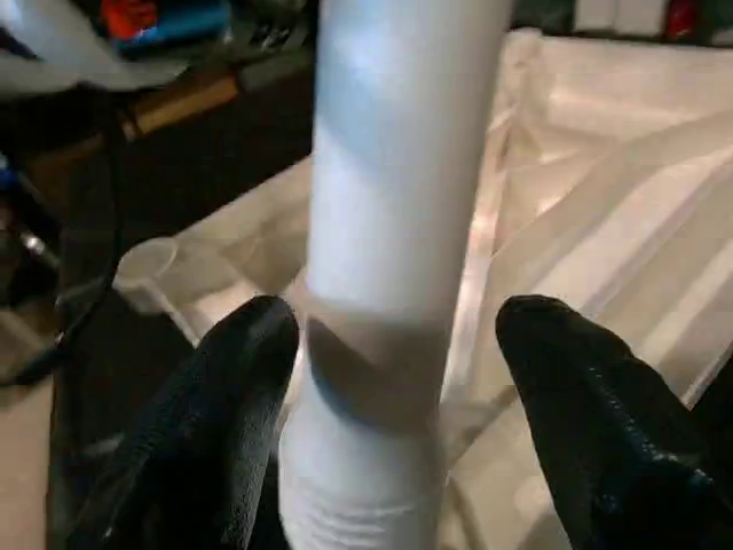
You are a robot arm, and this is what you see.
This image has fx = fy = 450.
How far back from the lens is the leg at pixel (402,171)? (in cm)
Around 8.7 centimeters.

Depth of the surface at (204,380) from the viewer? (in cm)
The surface at (204,380) sits about 6.8 centimeters away.

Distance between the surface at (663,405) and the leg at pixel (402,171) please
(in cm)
Somewhere around 5.7 centimeters.

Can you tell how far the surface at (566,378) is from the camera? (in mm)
The surface at (566,378) sits about 75 millimeters away.

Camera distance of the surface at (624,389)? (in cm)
Depth: 6.7 centimeters.

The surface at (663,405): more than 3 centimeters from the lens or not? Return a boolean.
true

